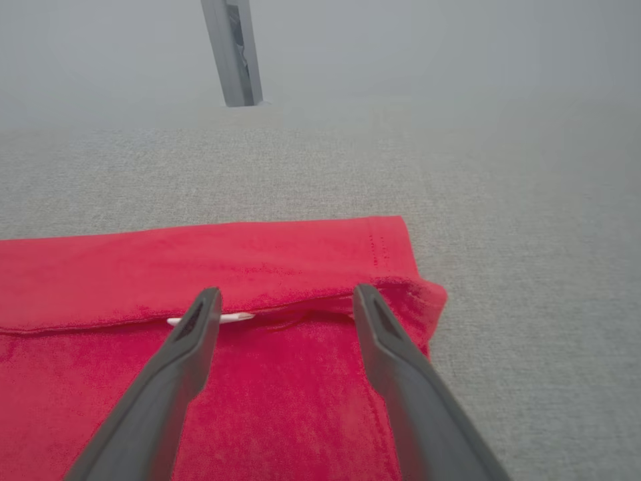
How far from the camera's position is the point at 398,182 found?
21.8 centimetres

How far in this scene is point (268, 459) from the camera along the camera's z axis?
108 mm

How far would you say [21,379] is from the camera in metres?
0.120

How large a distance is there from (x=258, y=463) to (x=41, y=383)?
98 millimetres

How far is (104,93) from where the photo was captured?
57.7 centimetres

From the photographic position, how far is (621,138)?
10.39 inches

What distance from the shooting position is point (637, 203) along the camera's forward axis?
20.9cm

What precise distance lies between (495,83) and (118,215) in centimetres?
61.4

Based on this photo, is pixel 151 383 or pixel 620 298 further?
pixel 620 298

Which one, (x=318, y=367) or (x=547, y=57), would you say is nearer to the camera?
(x=318, y=367)

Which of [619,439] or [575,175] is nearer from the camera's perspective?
[619,439]

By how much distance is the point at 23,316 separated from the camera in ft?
0.442

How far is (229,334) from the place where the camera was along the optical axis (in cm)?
14.3

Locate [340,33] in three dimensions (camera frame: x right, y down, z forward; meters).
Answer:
(0.029, -0.317, 0.533)

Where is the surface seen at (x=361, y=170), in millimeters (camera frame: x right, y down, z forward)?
(26, -47, 229)

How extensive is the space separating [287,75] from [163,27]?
0.208 metres

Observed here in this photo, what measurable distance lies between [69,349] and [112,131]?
239 mm
